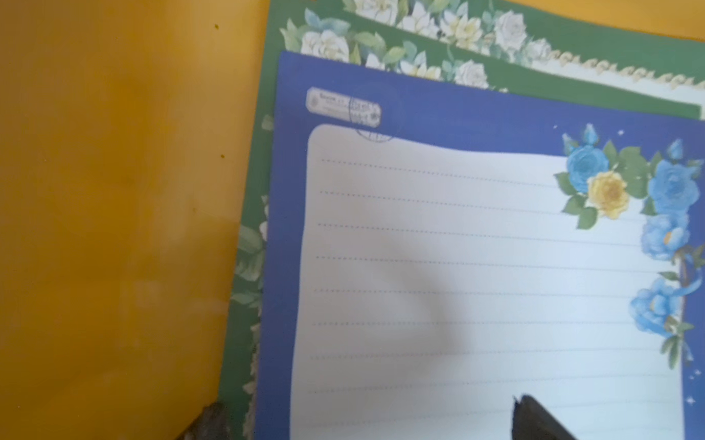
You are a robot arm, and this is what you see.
### What's the depth to the point at (x=610, y=302), in millimetres?
123 millimeters.

### Where along the depth axis is the point at (x=454, y=265), counting from the camera, in millimetres?
114 millimeters.

### The point at (x=387, y=312): less than 63 millimeters from camera?
No.

### Is the camera closer to the point at (x=301, y=0) than to the point at (x=698, y=324)?
Yes.

